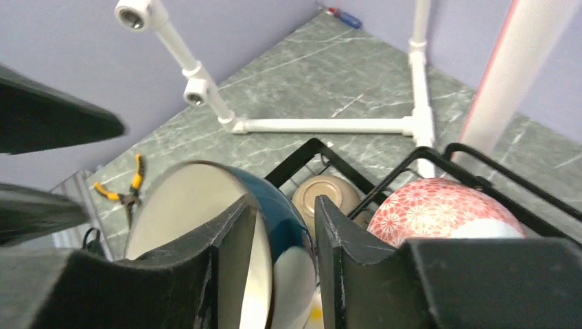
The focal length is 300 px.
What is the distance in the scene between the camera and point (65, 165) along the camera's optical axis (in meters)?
0.633

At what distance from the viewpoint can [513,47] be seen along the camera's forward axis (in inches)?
5.81

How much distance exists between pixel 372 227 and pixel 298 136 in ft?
1.317

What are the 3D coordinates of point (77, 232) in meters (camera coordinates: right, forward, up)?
(-0.427, 0.576, -0.136)

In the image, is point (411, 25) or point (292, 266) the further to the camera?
point (411, 25)

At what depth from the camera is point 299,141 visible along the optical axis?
1.900 feet

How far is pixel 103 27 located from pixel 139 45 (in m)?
0.065

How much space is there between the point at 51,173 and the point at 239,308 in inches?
28.30

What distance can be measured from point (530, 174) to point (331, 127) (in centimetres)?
32.4

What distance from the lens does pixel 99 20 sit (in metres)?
0.511

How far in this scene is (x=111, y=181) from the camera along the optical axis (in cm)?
63.0

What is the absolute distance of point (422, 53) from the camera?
58.3cm

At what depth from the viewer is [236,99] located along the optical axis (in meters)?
0.675

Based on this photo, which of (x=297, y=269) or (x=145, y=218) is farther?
(x=145, y=218)

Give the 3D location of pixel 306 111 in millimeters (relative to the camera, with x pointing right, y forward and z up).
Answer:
(21, 613, 106)

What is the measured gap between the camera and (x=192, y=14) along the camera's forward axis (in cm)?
60.1

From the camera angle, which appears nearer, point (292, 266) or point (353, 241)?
point (353, 241)

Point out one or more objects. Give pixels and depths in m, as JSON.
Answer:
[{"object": "grey marbled table", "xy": [309, 90], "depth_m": 0.642}, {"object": "teal bowl", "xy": [192, 213], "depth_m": 0.212}]
